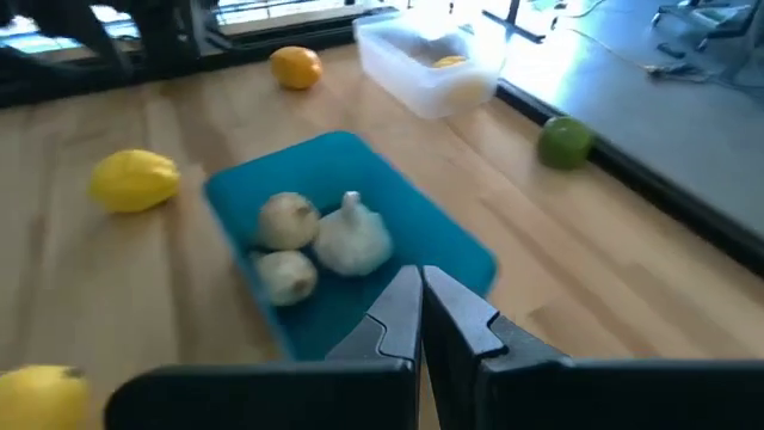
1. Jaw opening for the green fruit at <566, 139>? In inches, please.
approx. 1.9 inches
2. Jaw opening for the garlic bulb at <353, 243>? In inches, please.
approx. 2.1 inches
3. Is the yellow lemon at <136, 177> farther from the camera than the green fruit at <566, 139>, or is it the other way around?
the green fruit
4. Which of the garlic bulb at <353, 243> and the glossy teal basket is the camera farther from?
the glossy teal basket
